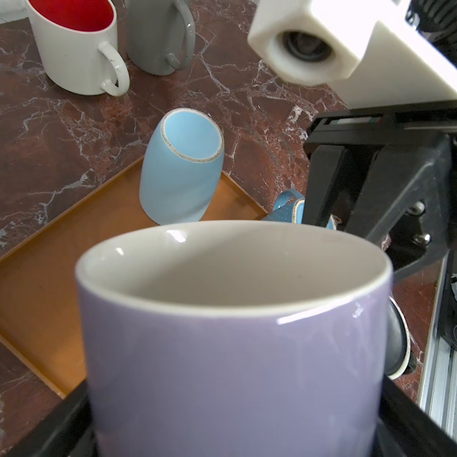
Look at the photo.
From the camera's view, to sweep the white-dotted blue ceramic mug seen at x=184, y=153 away from the gripper, do you sweep to the left?
Yes

A robot ignoring depth compares the image sizes of the white-dotted blue ceramic mug seen at x=184, y=153 and the grey mug seen at x=159, y=19. Would it underestimate or overestimate the true size of the white-dotted blue ceramic mug seen at x=184, y=153 relative to the grey mug seen at x=159, y=19?
Overestimate

Would the grey mug seen at x=159, y=19 need a longer hook than the white-dotted blue ceramic mug seen at x=184, y=153 to pull it in to the camera?
Yes

To drop the grey mug seen at x=159, y=19 out of the shot soonest, which way should the camera pan, left or right?
Right

